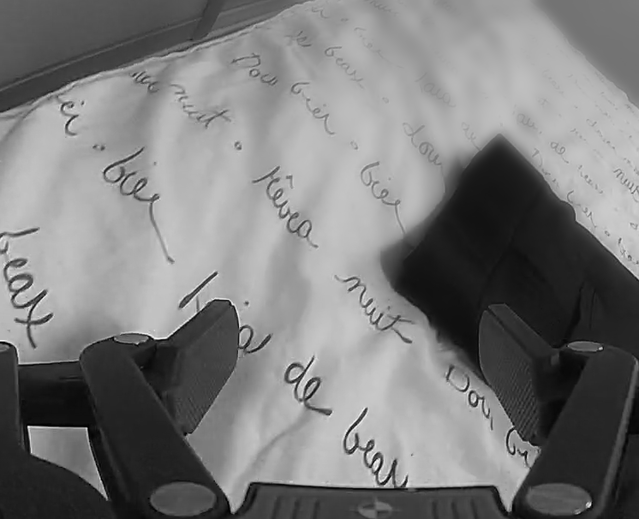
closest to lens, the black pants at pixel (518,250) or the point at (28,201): The point at (28,201)
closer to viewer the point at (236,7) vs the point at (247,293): The point at (247,293)
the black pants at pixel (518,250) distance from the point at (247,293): 17.2 centimetres
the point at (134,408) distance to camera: 8.6 centimetres
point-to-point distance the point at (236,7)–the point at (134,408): 117.0 centimetres
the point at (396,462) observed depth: 24.8 centimetres
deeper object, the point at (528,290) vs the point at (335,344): The point at (528,290)
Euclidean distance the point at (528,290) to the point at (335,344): 13.0 centimetres
